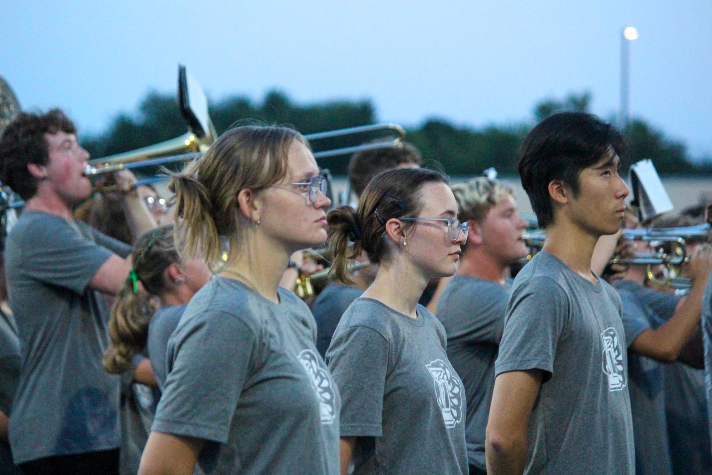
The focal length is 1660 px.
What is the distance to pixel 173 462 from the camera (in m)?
3.66

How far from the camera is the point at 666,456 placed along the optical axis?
8602 mm

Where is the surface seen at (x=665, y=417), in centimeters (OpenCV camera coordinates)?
(175, 102, 939)

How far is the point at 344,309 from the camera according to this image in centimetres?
834

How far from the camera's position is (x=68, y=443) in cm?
766

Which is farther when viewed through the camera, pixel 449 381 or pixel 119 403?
pixel 119 403

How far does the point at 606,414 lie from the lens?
5.20 meters

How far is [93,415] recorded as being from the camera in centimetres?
789

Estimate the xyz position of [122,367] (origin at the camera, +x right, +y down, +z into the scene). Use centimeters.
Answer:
(-108, 60, 764)

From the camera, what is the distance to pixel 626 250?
31.7 feet

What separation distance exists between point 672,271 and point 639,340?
2070 millimetres

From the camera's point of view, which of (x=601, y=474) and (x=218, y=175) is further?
(x=601, y=474)

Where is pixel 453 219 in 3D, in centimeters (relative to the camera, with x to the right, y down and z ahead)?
(33, -6, 555)

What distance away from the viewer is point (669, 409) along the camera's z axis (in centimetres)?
1010

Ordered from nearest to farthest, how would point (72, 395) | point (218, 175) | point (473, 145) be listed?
point (218, 175) < point (72, 395) < point (473, 145)

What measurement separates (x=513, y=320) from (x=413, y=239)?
46cm

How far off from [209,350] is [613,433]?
6.36ft

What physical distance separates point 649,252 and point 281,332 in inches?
239

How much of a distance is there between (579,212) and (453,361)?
1999 mm

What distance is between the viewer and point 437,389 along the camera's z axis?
5000 millimetres

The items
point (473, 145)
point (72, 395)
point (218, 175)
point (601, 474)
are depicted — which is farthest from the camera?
point (473, 145)

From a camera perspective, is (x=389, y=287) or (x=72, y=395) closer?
(x=389, y=287)

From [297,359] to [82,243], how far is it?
4.29m
